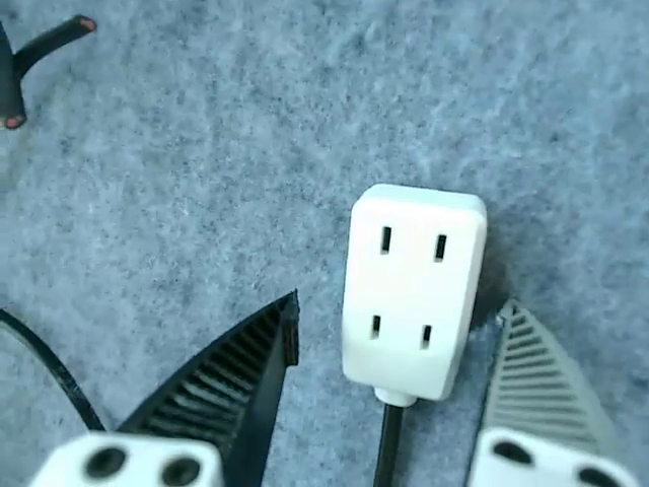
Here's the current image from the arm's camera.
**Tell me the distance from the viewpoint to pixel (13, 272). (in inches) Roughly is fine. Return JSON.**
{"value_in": 7}

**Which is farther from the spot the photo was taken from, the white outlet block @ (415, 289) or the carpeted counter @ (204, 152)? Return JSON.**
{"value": "carpeted counter"}

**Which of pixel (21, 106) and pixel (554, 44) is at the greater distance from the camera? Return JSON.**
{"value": "pixel (21, 106)"}

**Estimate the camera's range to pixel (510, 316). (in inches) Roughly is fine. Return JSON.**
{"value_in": 4}

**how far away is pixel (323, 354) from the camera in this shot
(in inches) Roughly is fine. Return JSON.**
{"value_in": 5}

